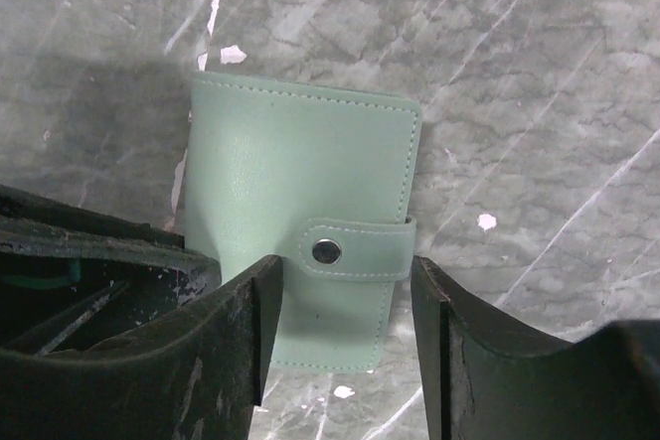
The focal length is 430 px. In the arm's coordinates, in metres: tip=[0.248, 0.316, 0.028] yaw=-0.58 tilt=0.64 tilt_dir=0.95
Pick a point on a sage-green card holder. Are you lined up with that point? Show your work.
Sage-green card holder: pixel (303, 149)
Going straight down, the gripper lands at: (346, 264)
Gap right in the image ≈ -0.013 m
Gap up in the image ≈ 0.040 m
Image right, in the arm's axes = (cos(yaw), sin(yaw)) = (cos(-0.58), sin(-0.58)) = (0.836, -0.548)
Image up, in the arm's axes = (-sin(yaw), cos(yaw)) = (0.548, 0.836)
Move = gap right × image right + gap up × image up = -0.013 × (0.836, -0.548) + 0.040 × (0.548, 0.836) = (0.011, 0.041) m
New position = tip + move = (0.248, 0.316) + (0.011, 0.041) = (0.259, 0.357) m
Length of the move = √(0.011² + 0.041²) = 0.042 m
Lined up (within 0.02 m)? 0.042 ≥ 0.02, so no
